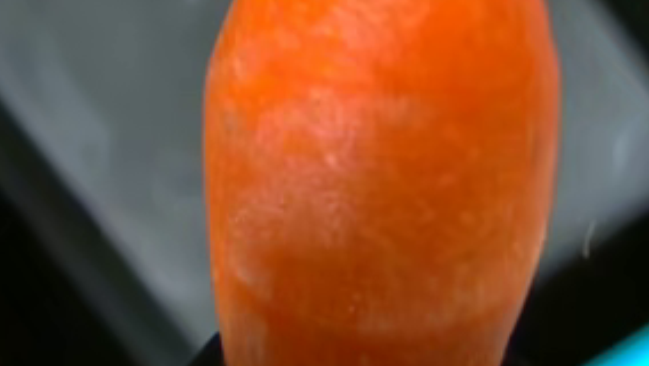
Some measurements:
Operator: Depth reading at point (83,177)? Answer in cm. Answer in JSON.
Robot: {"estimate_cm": 22}
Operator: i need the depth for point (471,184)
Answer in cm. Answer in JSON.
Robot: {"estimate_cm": 6}
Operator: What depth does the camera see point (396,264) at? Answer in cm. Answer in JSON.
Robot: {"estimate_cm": 7}
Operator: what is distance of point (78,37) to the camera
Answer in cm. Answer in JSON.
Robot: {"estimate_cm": 21}
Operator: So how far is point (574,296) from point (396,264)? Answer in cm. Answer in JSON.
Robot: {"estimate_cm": 16}
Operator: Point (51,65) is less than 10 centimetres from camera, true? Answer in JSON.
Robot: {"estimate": false}
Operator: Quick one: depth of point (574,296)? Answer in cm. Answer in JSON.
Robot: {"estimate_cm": 21}
